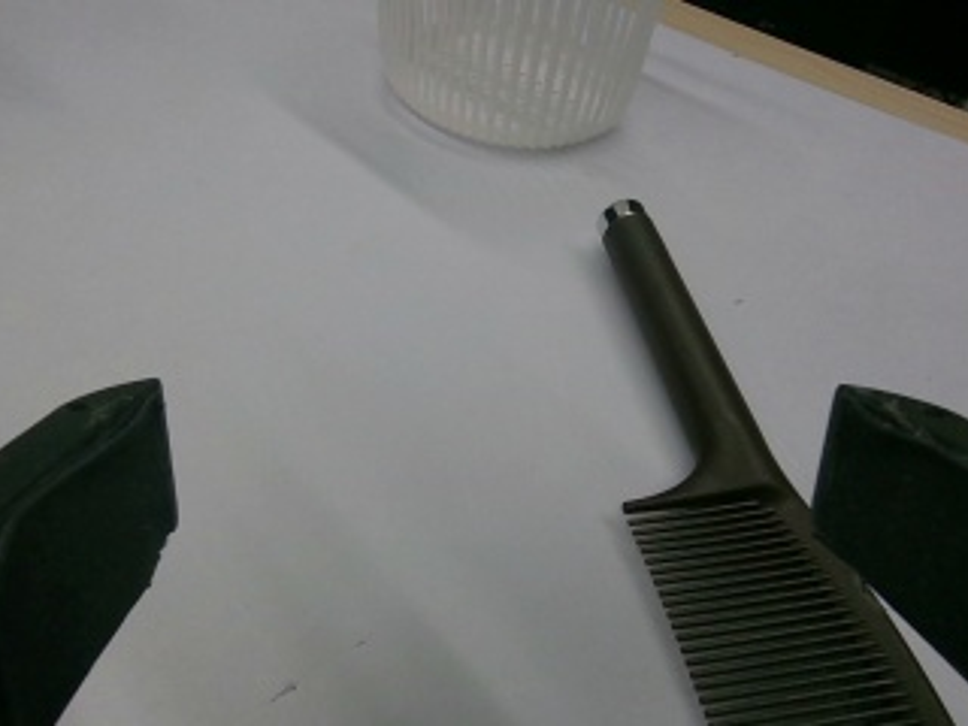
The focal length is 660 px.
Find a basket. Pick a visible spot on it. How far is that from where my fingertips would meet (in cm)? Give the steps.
Where the fingertips would meet: pixel (486, 400), depth ≈ 11.2 cm
Basket: pixel (521, 58), depth ≈ 25.8 cm
Forward = object depth - fingertip depth = 25.8 - 11.2 = 14.6 cm
Right of the fingertips ≈ 2.6 cm
Down from the fingertips ≈ -12.6 cm
Straight-line distance = √(forward² + right² + down²) = √(14.6² + 2.6² + (-12.6)²) = 19.5 cm
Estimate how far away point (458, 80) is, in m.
0.28
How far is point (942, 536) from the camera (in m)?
0.07
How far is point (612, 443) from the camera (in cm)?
19.1
